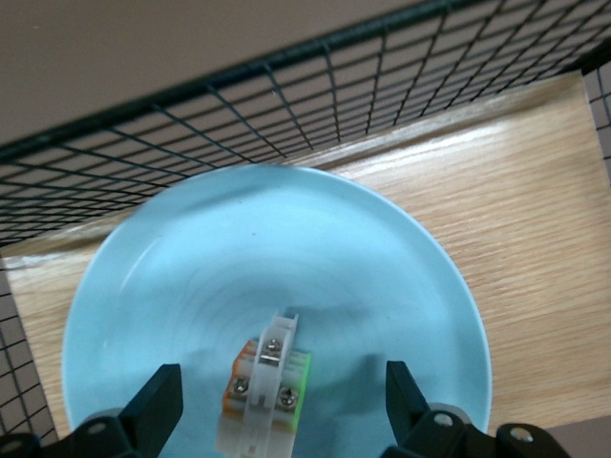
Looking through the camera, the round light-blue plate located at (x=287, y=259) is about 181 millimeters away.
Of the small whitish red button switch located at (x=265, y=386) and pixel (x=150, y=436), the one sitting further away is the small whitish red button switch located at (x=265, y=386).
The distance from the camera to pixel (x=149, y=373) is 187 millimeters.
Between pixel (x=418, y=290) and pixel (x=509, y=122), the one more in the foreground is pixel (x=418, y=290).
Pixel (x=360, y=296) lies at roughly 180 millimeters from the camera.
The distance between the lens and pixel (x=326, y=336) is 183 millimeters.
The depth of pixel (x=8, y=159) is 94 millimeters.
